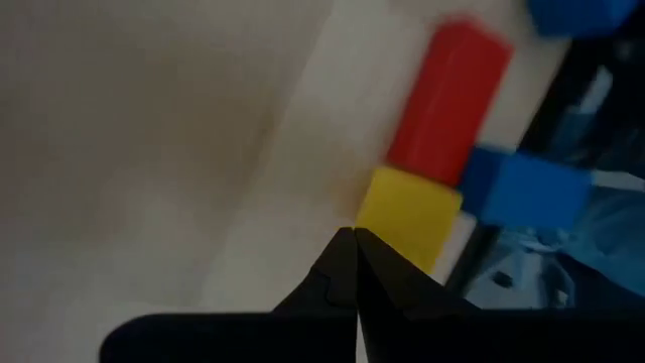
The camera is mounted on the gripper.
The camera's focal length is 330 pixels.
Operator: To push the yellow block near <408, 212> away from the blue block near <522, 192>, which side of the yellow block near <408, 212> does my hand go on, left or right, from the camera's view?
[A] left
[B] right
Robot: B
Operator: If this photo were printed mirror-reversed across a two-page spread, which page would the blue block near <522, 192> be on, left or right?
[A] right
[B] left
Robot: B
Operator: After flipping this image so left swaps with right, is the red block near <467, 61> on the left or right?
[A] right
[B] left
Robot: B
